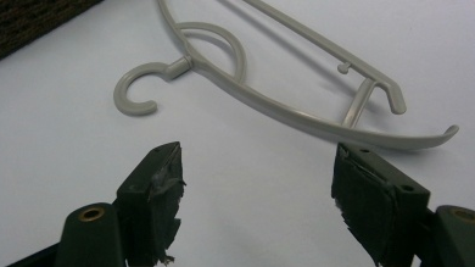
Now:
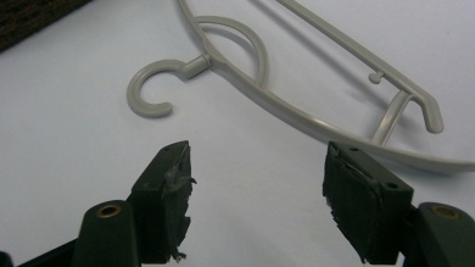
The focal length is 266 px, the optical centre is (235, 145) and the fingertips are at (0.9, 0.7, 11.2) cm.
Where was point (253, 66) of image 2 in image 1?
[232, 65]
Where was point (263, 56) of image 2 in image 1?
[241, 55]
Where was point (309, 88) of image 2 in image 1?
[285, 82]
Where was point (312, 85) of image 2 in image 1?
[287, 79]
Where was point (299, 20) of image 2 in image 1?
[273, 22]
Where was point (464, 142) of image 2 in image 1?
[426, 120]
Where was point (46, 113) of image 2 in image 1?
[37, 117]
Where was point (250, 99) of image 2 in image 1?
[230, 95]
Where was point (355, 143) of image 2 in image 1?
[328, 128]
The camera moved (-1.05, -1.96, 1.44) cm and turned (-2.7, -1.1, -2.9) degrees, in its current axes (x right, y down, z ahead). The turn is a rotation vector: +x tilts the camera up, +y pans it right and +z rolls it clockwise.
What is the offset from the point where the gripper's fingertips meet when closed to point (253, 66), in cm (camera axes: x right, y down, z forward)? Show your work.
Same point in image 1: (232, 65)
Lens distortion: small
Without the rotation = (232, 65) rotated by (2.7, 1.1, 2.9) degrees = (242, 51)
Shift in y = 51 − 66 = -15 px
Pixels from centre = 51 − 145 = -94 px
Depth = (focal length × move down − pixels from centre × move ahead) / shift = (266 × (-1.96) − (-94) × 1.44) / (-15) = (-521.36 − (-135.36)) / (-15) = -386 / (-15) = 25.7 cm
Right of the camera = (x − centre x) × depth / focal length = (253 − 235) × 25.7 / 266 = 1.7 cm
Down from the camera = (y − centre y) × depth / focal length = (66 − 145) × 25.7 / 266 = -7.6 cm
From the fingertips = (right, down, depth) − fingertips = (1.7, -7.6, 25.7) − (0.9, 0.7, 11.2) = (0.8, -8.3, 14.5) cm
If I closed now, would that point be between the fingertips? no
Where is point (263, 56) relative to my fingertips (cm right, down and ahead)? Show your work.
Same point in image 1: (241, 55)
Lens distortion: small
Without the rotation = (241, 55) rotated by (2.7, 1.1, 2.9) degrees = (251, 41)
Shift in y = 41 − 56 = -15 px
Pixels from centre = 41 − 145 = -104 px
Depth = (focal length × move down − pixels from centre × move ahead) / shift = (266 × (-1.96) − (-104) × 1.44) / (-15) = (-521.36 − (-149.76)) / (-15) = -371.6 / (-15) = 24.8 cm
Right of the camera = (x − centre x) × depth / focal length = (263 − 235) × 24.8 / 266 = 2.6 cm
Down from the camera = (y − centre y) × depth / focal length = (56 − 145) × 24.8 / 266 = -8.3 cm
From the fingertips = (right, down, depth) − fingertips = (2.6, -8.3, 24.8) − (0.9, 0.7, 11.2) = (1.7, -9.0, 13.6) cm
If I closed now, would that point be between the fingertips? no
